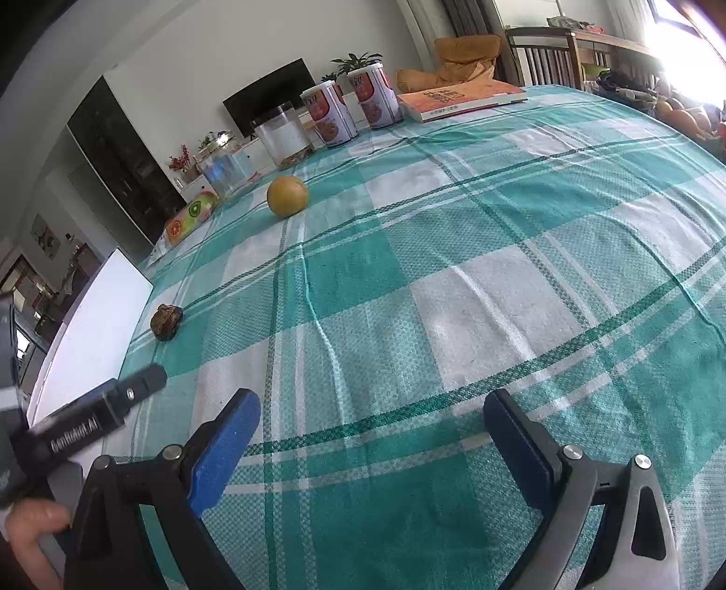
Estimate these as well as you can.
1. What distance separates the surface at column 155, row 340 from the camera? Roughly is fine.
0.27 m or so.
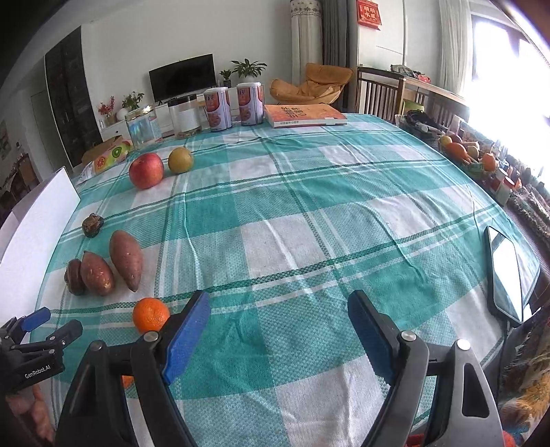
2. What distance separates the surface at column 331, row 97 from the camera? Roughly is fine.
1.51 m or so.
